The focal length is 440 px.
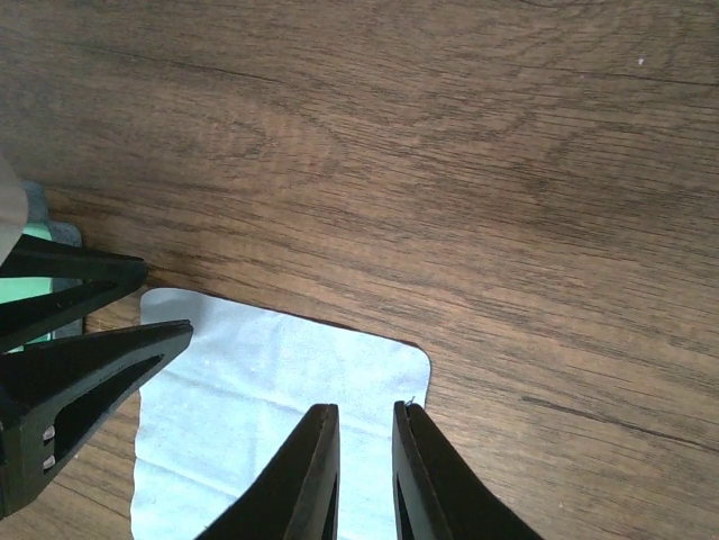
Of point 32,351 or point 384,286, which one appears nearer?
point 32,351

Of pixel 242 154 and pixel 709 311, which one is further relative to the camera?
pixel 242 154

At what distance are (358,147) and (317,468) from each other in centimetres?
12.6

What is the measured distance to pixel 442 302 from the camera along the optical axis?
0.538ft

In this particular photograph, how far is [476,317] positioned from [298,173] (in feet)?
0.292

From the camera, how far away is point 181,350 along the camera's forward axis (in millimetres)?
186

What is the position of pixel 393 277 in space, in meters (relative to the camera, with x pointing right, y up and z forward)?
(0.014, -0.003, 0.169)

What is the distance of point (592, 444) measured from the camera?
6.01 inches

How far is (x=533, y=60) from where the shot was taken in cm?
14.6

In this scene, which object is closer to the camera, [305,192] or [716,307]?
[716,307]

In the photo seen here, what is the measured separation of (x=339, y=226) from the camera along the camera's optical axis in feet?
0.567

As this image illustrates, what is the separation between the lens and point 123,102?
0.651ft

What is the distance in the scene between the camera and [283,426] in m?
0.190

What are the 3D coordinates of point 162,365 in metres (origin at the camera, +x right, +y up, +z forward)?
(-0.081, -0.039, 0.181)

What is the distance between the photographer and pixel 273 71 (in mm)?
175

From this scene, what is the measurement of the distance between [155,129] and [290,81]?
68mm

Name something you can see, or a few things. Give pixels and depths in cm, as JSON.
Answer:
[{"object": "case", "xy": [33, 290], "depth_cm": 19.4}]

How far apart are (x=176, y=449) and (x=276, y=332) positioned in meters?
0.083
